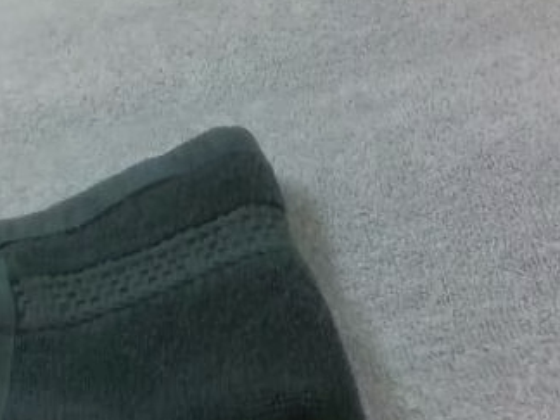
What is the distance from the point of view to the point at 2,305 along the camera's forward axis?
1.219 ft

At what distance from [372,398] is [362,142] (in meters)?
0.128

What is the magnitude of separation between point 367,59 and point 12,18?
19.6 cm

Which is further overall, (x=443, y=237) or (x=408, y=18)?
(x=408, y=18)

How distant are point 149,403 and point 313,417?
53 mm

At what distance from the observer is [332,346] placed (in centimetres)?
34.7

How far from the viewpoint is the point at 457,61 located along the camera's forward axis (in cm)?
47.1

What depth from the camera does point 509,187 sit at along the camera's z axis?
0.415m

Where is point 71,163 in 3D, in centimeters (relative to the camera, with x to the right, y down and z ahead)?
(-9.3, -2.1, 47.3)

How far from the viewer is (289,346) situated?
1.130 feet

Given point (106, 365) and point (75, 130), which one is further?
point (75, 130)

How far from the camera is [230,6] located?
20.90 inches

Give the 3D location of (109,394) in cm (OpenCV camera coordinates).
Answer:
(-5.6, 6.0, 34.0)

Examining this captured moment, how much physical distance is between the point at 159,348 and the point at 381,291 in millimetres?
90

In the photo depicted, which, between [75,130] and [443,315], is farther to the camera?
[75,130]

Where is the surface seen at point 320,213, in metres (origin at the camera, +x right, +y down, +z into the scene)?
(0.016, 0.001, 0.423)

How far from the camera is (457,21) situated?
48.9 cm

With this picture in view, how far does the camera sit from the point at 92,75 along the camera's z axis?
1.685ft

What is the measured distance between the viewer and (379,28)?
0.497m

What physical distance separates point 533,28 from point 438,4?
4.8 centimetres

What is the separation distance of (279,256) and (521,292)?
0.089 meters
